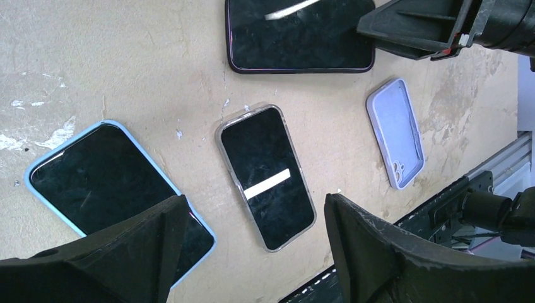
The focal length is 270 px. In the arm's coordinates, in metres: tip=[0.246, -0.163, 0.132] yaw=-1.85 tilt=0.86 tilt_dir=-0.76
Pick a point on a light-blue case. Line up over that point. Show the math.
Light-blue case: pixel (50, 154)
Spot straight below the gripper: (200, 169)
Gap right in the image ≈ -0.109 m
Gap up in the image ≈ 0.021 m
Image right, in the arm's axes = (cos(yaw), sin(yaw)) = (cos(-1.85), sin(-1.85)) = (-0.276, -0.961)
Image up, in the arm's axes = (-sin(yaw), cos(yaw)) = (0.961, -0.276)
Move = gap right × image right + gap up × image up = -0.109 × (-0.276, -0.961) + 0.021 × (0.961, -0.276) = (0.050, 0.099) m
New position = tip + move = (0.246, -0.163) + (0.050, 0.099) = (0.296, -0.064) m
Length of the move = √(0.050² + 0.099²) = 0.111 m
Already lined up (within 0.02 m)? 0.111 ≥ 0.02, so no
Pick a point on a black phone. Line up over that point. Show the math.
Black phone: pixel (307, 42)
Spot straight below the gripper: (200, 169)
Gap right in the image ≈ 0.110 m
Gap up in the image ≈ 0.129 m
Image right, in the arm's axes = (cos(yaw), sin(yaw)) = (cos(-1.85), sin(-1.85)) = (-0.276, -0.961)
Image up, in the arm's axes = (-sin(yaw), cos(yaw)) = (0.961, -0.276)
Move = gap right × image right + gap up × image up = 0.110 × (-0.276, -0.961) + 0.129 × (0.961, -0.276) = (0.094, -0.141) m
New position = tip + move = (0.246, -0.163) + (0.094, -0.141) = (0.340, -0.304) m
Length of the move = √(0.094² + (-0.141)²) = 0.169 m
Already lined up (within 0.02 m)? 0.169 ≥ 0.02, so no
